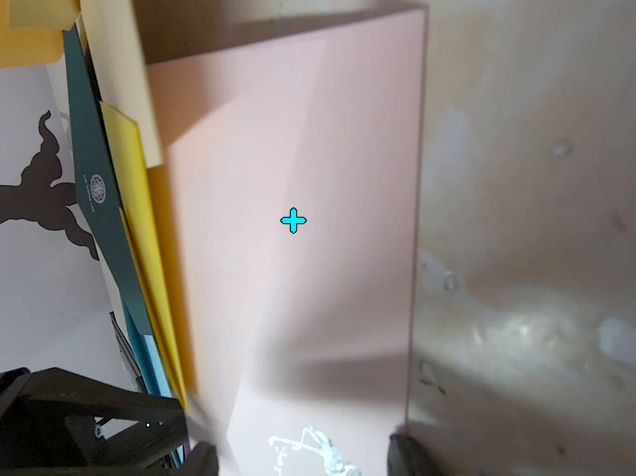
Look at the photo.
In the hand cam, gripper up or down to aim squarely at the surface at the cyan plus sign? up
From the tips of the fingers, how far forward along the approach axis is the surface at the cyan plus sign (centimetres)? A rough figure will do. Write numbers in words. three centimetres
